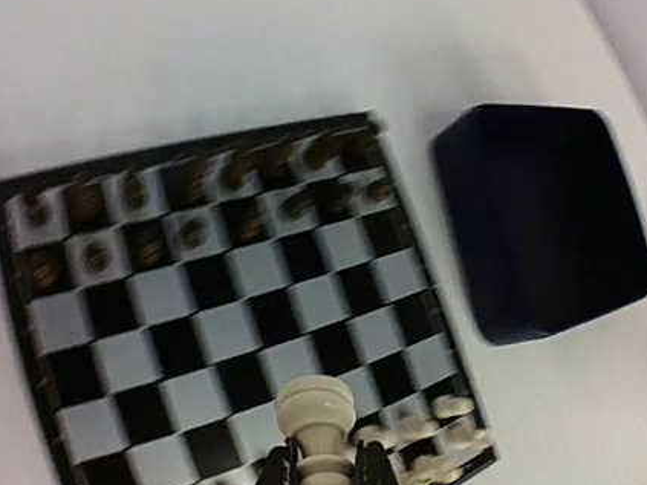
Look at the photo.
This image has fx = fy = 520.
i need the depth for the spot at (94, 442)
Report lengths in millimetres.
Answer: 262 mm
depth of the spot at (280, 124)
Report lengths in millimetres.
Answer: 359 mm
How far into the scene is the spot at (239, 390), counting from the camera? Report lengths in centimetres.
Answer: 30.0 cm
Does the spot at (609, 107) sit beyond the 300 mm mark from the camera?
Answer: yes
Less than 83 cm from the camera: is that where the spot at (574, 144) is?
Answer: yes
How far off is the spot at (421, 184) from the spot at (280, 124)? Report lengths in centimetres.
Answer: 12.4 cm
